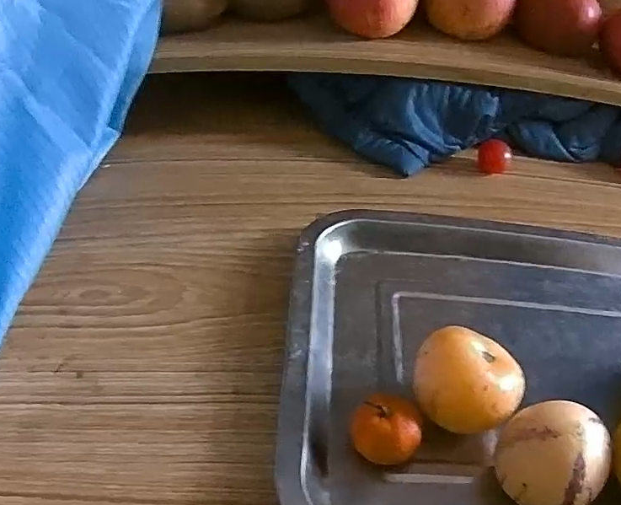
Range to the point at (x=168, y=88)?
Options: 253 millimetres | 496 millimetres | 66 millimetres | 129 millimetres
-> 496 millimetres
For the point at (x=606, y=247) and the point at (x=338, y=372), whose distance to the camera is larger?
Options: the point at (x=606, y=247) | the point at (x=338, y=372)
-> the point at (x=606, y=247)
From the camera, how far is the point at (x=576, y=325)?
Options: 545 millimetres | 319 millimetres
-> 319 millimetres
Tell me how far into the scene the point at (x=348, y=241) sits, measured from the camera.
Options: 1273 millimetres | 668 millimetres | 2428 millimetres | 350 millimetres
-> 350 millimetres
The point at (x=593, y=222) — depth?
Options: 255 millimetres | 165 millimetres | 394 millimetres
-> 394 millimetres
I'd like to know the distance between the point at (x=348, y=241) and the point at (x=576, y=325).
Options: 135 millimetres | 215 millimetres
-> 135 millimetres
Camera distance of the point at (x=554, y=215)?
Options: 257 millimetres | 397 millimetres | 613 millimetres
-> 397 millimetres
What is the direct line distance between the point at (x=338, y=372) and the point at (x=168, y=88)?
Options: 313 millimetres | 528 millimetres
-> 313 millimetres
